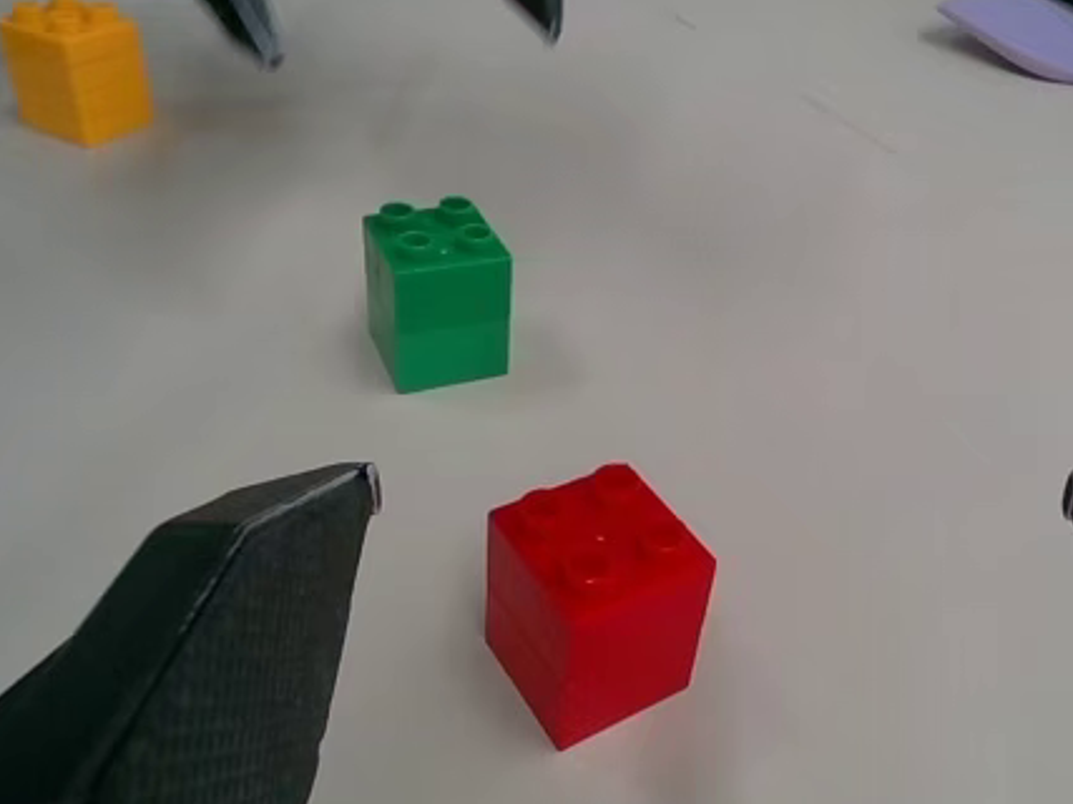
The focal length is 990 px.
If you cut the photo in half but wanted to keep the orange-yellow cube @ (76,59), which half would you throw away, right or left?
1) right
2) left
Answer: 1)
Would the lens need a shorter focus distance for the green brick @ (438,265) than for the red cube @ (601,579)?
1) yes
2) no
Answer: 2)
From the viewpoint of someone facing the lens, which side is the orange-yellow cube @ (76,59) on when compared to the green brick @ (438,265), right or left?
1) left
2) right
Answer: 2)
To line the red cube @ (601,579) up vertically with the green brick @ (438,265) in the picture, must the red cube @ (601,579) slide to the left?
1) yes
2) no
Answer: 1)
